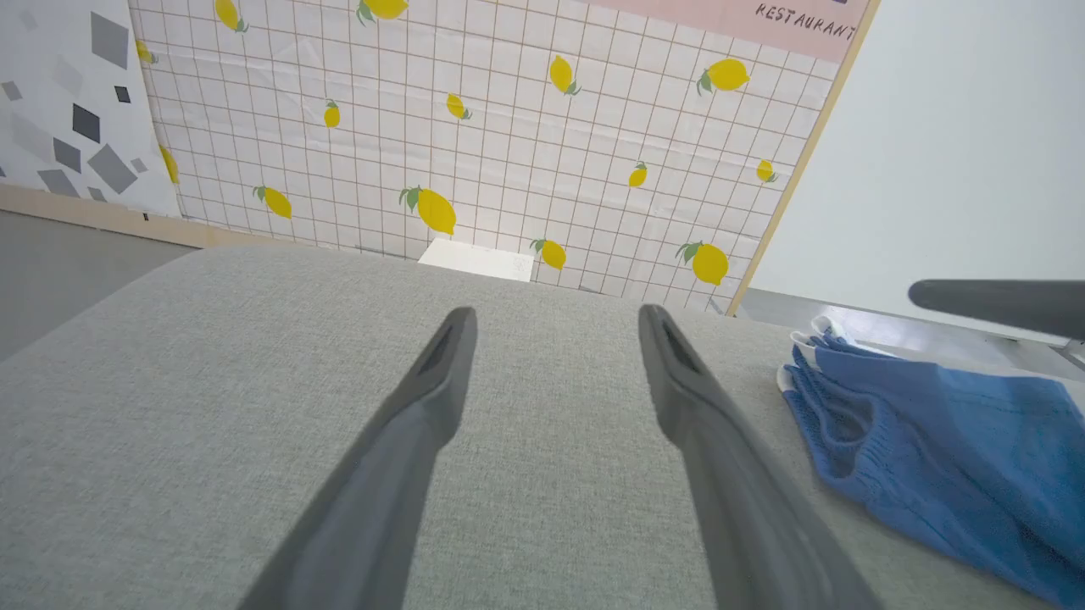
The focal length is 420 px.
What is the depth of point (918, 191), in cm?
95.4
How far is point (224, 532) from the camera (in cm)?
16.7
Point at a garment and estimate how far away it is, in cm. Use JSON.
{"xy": [947, 446], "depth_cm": 19.9}
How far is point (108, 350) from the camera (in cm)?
24.7
